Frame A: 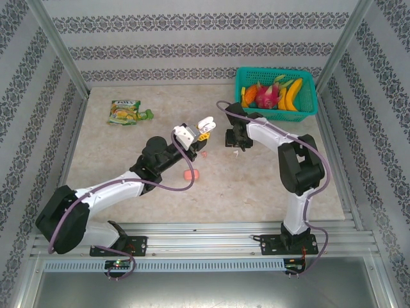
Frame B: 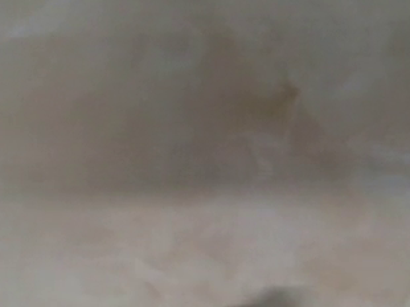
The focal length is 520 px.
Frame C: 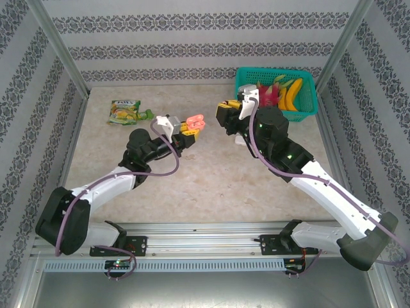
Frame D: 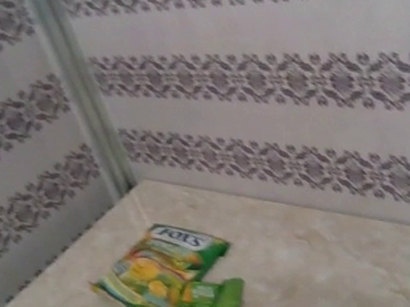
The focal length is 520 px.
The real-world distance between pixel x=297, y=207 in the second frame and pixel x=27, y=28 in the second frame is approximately 8.1 cm.
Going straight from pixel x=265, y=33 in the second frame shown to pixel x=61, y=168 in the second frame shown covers 6.2 cm.
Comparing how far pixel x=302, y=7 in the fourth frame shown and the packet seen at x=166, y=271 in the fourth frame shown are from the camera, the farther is the packet seen at x=166, y=271 in the fourth frame shown.
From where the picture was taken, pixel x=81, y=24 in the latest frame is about 82.0 cm away.
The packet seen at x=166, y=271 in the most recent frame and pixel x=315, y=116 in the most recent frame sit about 28.0 cm from each other.
